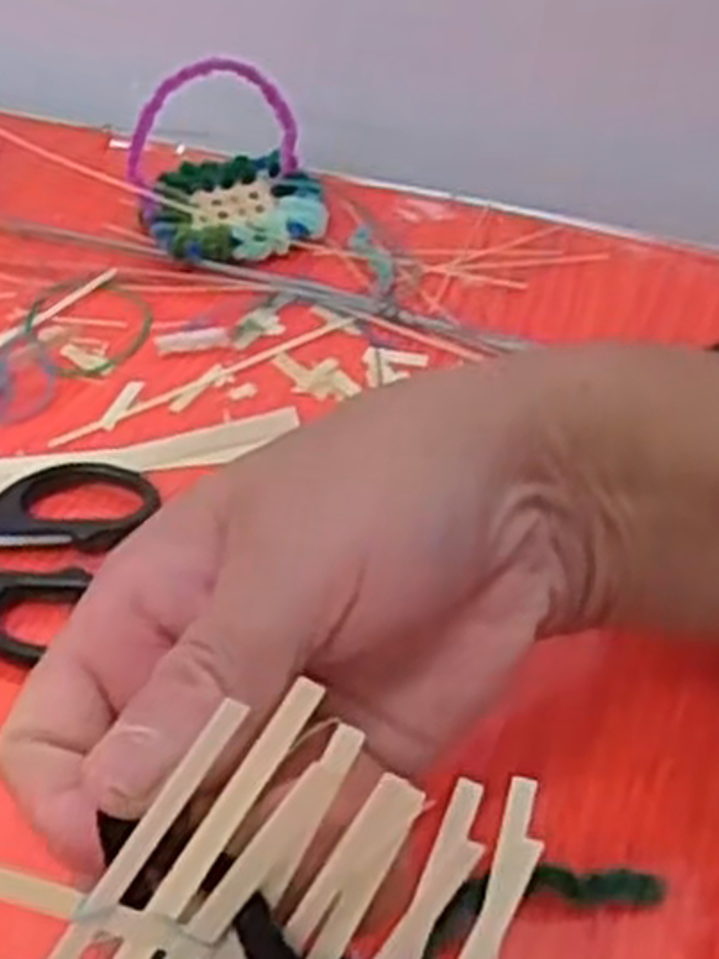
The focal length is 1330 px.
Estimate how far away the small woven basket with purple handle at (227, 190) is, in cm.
48.3
